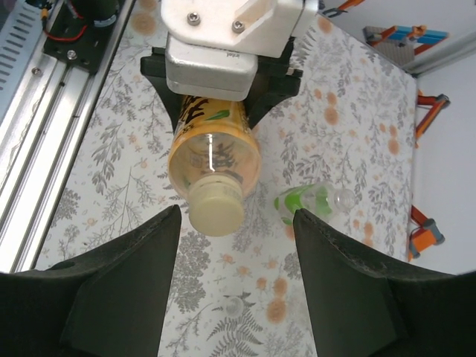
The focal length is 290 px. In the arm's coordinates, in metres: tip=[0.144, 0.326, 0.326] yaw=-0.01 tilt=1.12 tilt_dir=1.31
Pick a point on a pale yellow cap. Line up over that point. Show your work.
Pale yellow cap: pixel (216, 210)
Going straight down, the gripper lands at: (225, 216)
Error right in the picture: about -0.005 m
Error up in the picture: about 0.004 m
Picture right, in the arm's axes = (cos(yaw), sin(yaw)) = (cos(-0.01), sin(-0.01)) = (1.000, -0.010)
Picture up, in the arm's axes = (-sin(yaw), cos(yaw)) = (0.010, 1.000)
Move = error right * picture right + error up * picture up = -0.005 * (1.000, -0.010) + 0.004 * (0.010, 1.000) = (-0.005, 0.004) m
Goal = tip + move = (0.144, 0.326) + (-0.005, 0.004) = (0.139, 0.330) m
Length of the move = sqrt((-0.005)^2 + 0.004^2) = 0.006 m
Already lined up (within 0.02 m)? 0.006 < 0.02, so yes
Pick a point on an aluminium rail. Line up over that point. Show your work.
Aluminium rail: pixel (44, 126)
Going straight down, the gripper lands at: (225, 216)
Error right in the picture: about -0.131 m
Error up in the picture: about 0.131 m
Picture right, in the arm's axes = (cos(yaw), sin(yaw)) = (cos(-0.01), sin(-0.01)) = (1.000, -0.010)
Picture up, in the arm's axes = (-sin(yaw), cos(yaw)) = (0.010, 1.000)
Move = error right * picture right + error up * picture up = -0.131 * (1.000, -0.010) + 0.131 * (0.010, 1.000) = (-0.130, 0.132) m
Goal = tip + move = (0.144, 0.326) + (-0.130, 0.132) = (0.014, 0.458) m
Length of the move = sqrt((-0.130)^2 + 0.132^2) = 0.185 m
Already lined up (within 0.02 m)? 0.185 >= 0.02, so no
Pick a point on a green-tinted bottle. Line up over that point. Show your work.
Green-tinted bottle: pixel (309, 202)
Going straight down, the gripper lands at: (225, 216)
Error right in the picture: about 0.223 m
Error up in the picture: about 0.037 m
Picture right, in the arm's axes = (cos(yaw), sin(yaw)) = (cos(-0.01), sin(-0.01)) = (1.000, -0.010)
Picture up, in the arm's axes = (-sin(yaw), cos(yaw)) = (0.010, 1.000)
Move = error right * picture right + error up * picture up = 0.223 * (1.000, -0.010) + 0.037 * (0.010, 1.000) = (0.223, 0.035) m
Goal = tip + move = (0.144, 0.326) + (0.223, 0.035) = (0.367, 0.361) m
Length of the move = sqrt(0.223^2 + 0.035^2) = 0.226 m
Already lined up (within 0.02 m)? 0.226 >= 0.02, so no
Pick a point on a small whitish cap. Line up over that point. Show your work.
Small whitish cap: pixel (232, 305)
Going straight down, the gripper lands at: (225, 216)
Error right in the picture: about 0.154 m
Error up in the picture: about -0.122 m
Picture right, in the arm's axes = (cos(yaw), sin(yaw)) = (cos(-0.01), sin(-0.01)) = (1.000, -0.010)
Picture up, in the arm's axes = (-sin(yaw), cos(yaw)) = (0.010, 1.000)
Move = error right * picture right + error up * picture up = 0.154 * (1.000, -0.010) + (-0.122) * (0.010, 1.000) = (0.153, -0.124) m
Goal = tip + move = (0.144, 0.326) + (0.153, -0.124) = (0.297, 0.202) m
Length of the move = sqrt(0.153^2 + (-0.124)^2) = 0.197 m
Already lined up (within 0.02 m)? 0.197 >= 0.02, so no
